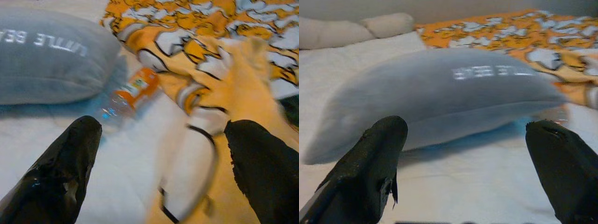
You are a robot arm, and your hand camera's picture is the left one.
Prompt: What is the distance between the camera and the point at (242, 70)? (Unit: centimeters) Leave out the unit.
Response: 24.0

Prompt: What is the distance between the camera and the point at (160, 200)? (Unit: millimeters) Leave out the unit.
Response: 243

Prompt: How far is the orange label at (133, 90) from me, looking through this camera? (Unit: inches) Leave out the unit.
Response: 13.2

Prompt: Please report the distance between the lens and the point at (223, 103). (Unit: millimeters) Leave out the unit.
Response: 257

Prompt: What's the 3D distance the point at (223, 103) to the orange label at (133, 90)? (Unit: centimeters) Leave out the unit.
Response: 15.4

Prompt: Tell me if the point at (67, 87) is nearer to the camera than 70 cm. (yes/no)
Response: Yes

